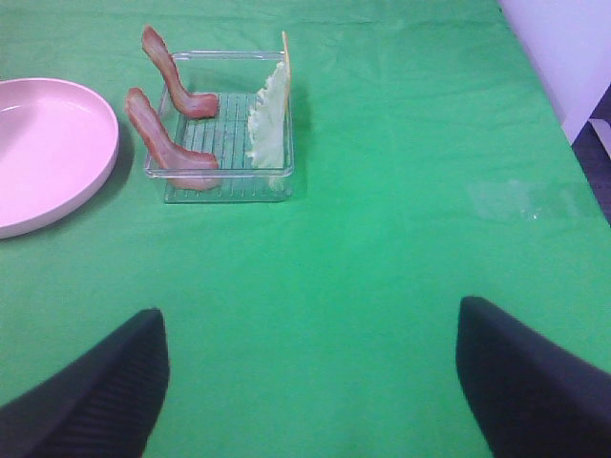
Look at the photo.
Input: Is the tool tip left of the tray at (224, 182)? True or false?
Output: False.
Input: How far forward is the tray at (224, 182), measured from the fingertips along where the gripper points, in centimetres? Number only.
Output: 33.1
